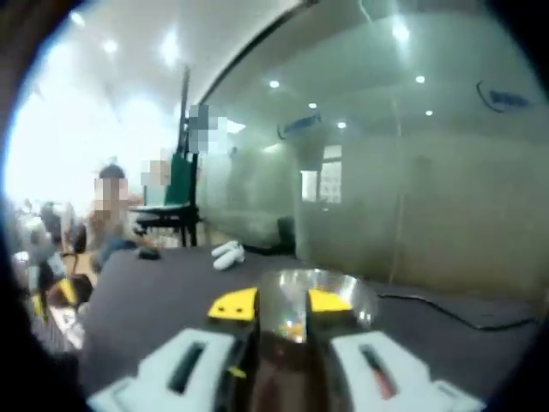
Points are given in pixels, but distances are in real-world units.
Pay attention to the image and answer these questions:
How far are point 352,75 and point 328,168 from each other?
36.8cm

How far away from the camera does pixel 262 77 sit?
89.2cm

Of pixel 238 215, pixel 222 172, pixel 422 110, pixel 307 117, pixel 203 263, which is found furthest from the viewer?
pixel 222 172

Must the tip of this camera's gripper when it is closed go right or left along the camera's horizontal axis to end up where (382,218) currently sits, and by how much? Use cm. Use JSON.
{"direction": "right", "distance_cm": 27.7}

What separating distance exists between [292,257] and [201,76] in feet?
8.162

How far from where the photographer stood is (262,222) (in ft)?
3.044

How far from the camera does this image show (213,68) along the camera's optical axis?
1575 millimetres

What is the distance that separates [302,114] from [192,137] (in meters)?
0.609

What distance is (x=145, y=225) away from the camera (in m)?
1.425

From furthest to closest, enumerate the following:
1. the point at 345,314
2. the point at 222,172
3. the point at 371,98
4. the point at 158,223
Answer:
the point at 158,223
the point at 222,172
the point at 371,98
the point at 345,314

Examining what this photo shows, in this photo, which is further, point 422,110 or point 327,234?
point 327,234

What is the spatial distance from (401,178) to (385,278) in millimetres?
293

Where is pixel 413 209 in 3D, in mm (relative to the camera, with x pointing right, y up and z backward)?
(347, -3, -386)

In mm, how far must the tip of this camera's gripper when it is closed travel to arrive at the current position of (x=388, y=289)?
395

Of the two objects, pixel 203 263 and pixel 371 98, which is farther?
pixel 203 263

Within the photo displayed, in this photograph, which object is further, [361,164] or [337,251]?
[337,251]

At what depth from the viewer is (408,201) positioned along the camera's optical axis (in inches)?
15.57

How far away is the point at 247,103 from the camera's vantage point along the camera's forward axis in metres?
1.027

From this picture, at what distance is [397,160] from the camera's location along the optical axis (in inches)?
16.20

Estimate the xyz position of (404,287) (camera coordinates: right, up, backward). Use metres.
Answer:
(0.329, -0.214, -0.367)

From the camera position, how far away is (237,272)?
518 mm

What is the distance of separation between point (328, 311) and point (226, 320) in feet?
0.162

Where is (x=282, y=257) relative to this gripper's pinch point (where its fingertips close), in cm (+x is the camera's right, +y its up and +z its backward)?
(-0.8, -13.7, -56.3)

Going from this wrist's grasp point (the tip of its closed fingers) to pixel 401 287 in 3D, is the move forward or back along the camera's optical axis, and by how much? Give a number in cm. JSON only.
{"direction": "forward", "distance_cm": 24.1}

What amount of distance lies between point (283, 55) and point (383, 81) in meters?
0.654

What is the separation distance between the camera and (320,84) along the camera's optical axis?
583mm

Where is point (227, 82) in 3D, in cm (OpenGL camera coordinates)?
(-52.0, 120.3, -137.2)
